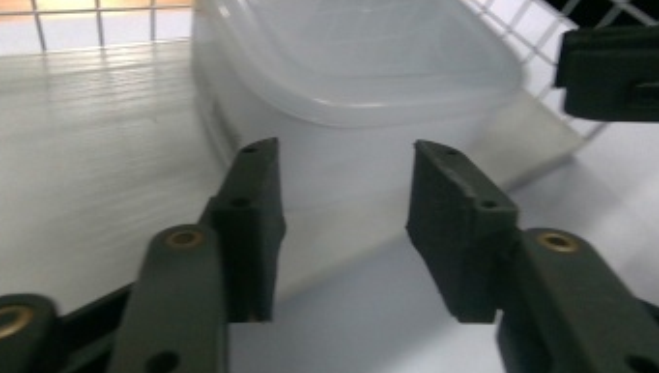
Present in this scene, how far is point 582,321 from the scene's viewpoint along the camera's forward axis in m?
0.058

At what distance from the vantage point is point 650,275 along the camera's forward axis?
243 mm

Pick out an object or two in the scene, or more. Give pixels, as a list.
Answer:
- translucent lidded plastic container (364,60)

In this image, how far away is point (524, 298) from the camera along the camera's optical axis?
7.1 centimetres

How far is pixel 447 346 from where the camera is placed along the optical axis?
176 millimetres

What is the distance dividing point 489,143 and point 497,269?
187mm

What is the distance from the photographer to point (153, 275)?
0.065 m

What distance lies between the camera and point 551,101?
1.120ft

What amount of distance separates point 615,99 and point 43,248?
200mm

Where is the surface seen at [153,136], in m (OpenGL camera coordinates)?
(-0.077, 0.022, -0.181)

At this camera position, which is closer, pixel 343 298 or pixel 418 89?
pixel 418 89

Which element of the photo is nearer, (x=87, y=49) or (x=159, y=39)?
(x=87, y=49)

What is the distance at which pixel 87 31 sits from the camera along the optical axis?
0.223 m

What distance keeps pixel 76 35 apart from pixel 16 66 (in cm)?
4.2

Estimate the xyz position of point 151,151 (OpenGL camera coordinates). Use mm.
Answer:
(-75, 15, -175)

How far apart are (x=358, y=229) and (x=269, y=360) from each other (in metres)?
0.063

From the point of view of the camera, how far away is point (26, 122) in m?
0.167

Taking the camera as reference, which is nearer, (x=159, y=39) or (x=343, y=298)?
(x=343, y=298)
